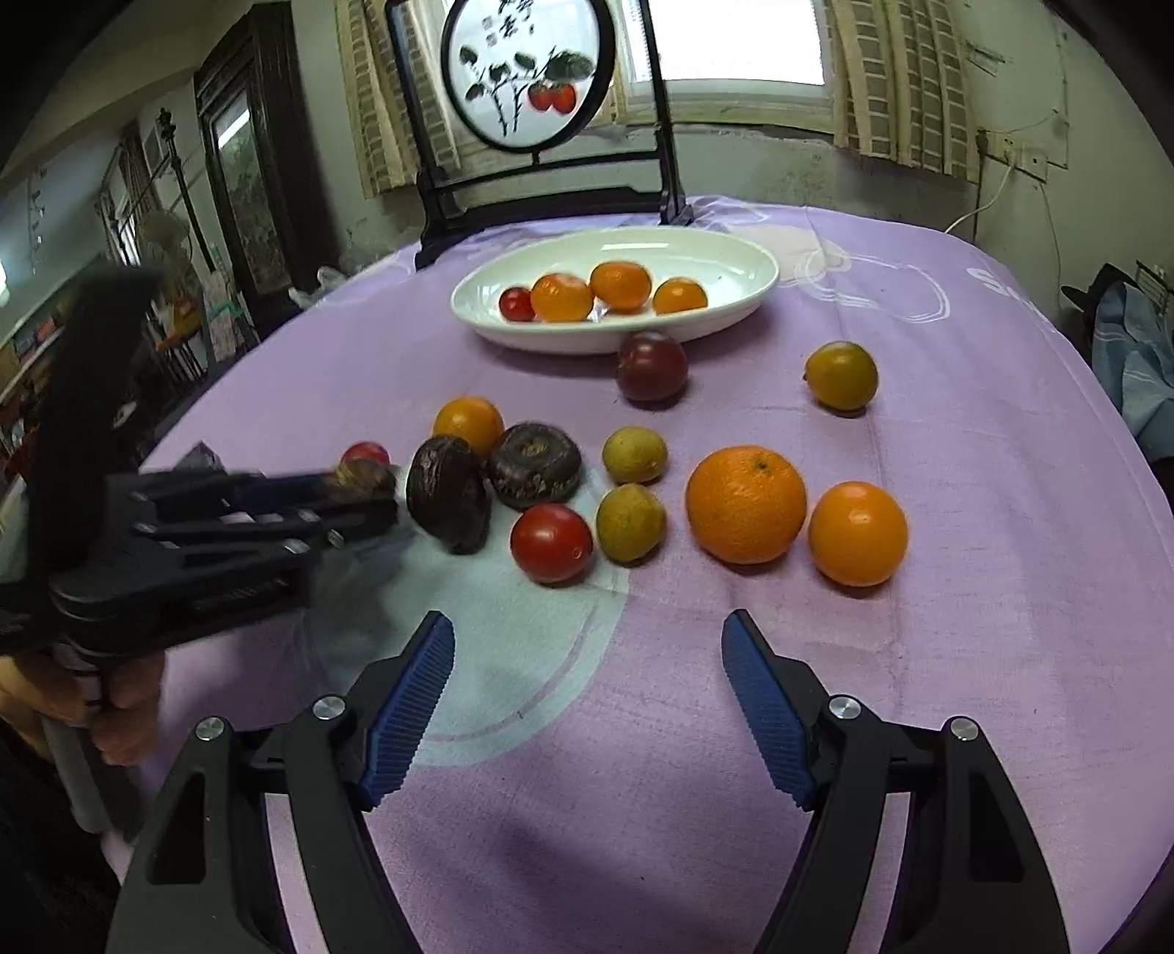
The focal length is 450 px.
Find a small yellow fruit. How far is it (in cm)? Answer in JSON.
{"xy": [629, 518], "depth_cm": 16.1}
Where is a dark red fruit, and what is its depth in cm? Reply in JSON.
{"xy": [654, 365], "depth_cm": 22.2}
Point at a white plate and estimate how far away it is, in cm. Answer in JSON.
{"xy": [735, 273], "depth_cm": 33.5}
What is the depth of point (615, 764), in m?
0.121
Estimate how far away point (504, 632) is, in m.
0.160
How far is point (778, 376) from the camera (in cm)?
24.3
